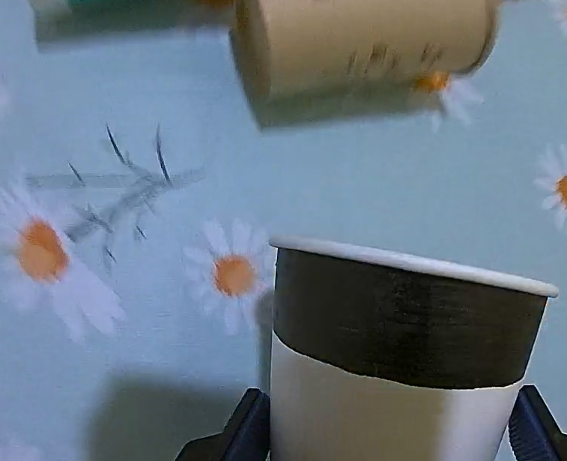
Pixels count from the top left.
The estimated depth of the spot at (387, 421) from the camera is 8.2 cm.
Seen from the camera, the spot at (352, 133) lies at a depth of 19.3 cm.
The depth at the spot at (23, 450) is 13.7 cm.
